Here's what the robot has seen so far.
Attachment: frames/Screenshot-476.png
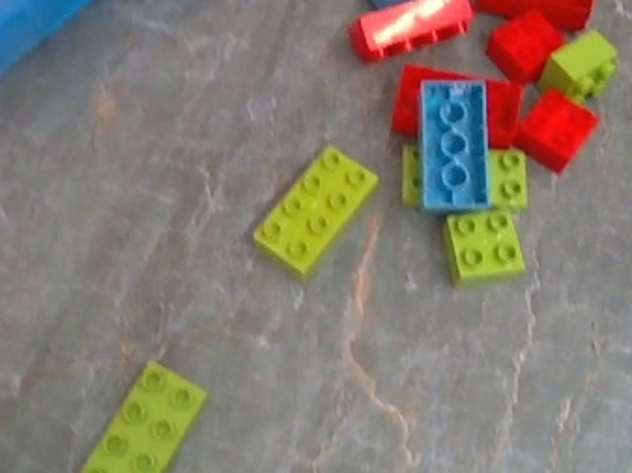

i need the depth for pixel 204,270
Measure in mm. 377 mm
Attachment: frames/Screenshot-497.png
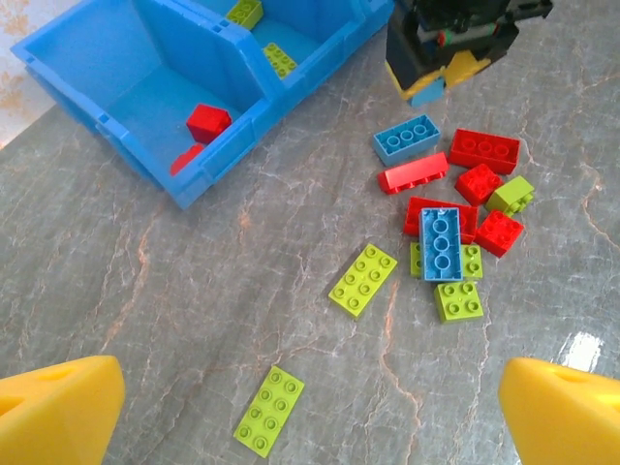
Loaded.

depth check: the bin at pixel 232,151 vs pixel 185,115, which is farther Pixel 185,115
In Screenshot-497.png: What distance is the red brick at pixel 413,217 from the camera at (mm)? 366 mm
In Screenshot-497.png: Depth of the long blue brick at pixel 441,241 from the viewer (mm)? 337 mm
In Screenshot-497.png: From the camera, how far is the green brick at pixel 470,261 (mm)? 349 mm
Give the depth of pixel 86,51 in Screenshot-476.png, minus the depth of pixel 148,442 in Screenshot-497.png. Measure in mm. 108 mm
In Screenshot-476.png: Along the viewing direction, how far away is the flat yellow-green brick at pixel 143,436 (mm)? 338 mm
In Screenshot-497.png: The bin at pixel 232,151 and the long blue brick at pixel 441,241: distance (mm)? 226 mm
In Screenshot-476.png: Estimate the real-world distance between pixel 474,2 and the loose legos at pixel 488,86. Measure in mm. 75 mm
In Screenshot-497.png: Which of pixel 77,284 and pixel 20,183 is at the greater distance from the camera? Pixel 20,183
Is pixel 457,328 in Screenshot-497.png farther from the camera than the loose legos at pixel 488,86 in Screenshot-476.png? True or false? False
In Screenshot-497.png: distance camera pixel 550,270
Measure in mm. 347 mm
